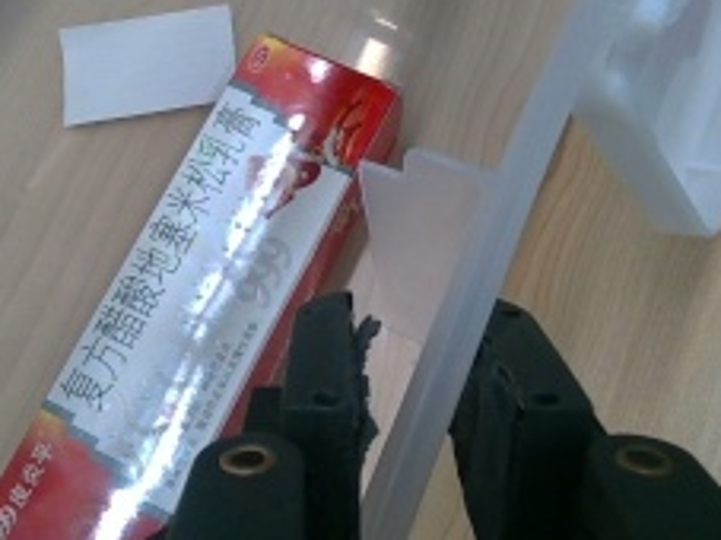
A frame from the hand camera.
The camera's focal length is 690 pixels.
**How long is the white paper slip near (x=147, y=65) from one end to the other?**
Approx. 5.2 cm.

